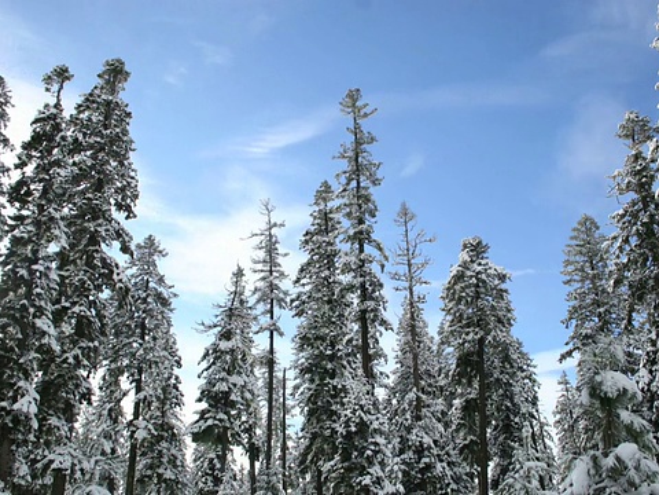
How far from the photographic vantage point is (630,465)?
7389mm

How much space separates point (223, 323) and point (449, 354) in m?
13.5

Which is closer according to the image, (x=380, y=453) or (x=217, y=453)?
(x=380, y=453)

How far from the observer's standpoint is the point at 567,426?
4345 cm

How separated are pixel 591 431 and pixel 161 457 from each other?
29036mm

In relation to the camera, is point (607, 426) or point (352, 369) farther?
point (352, 369)

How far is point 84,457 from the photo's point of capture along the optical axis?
693 inches

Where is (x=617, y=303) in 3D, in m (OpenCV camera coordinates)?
(16.41, 3.18, 29.43)

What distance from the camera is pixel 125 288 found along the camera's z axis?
799 inches

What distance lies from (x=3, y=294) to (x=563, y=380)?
4735cm

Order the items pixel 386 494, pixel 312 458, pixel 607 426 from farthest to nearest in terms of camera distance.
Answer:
1. pixel 312 458
2. pixel 386 494
3. pixel 607 426

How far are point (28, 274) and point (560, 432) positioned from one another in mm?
45572

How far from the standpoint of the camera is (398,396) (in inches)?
1429

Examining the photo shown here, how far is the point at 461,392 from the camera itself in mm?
30074

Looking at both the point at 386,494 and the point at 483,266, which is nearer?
the point at 386,494

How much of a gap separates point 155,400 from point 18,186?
16.2 m

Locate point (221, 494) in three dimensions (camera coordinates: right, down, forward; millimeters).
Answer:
(-6309, 14470, 30796)

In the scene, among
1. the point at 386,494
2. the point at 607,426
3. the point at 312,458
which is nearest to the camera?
the point at 607,426

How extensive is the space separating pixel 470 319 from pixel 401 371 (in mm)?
11092

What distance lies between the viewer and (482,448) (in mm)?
24660

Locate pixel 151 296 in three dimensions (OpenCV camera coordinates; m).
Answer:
(-10.22, 2.81, 30.30)

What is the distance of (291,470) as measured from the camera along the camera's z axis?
1634 inches

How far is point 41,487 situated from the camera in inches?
757
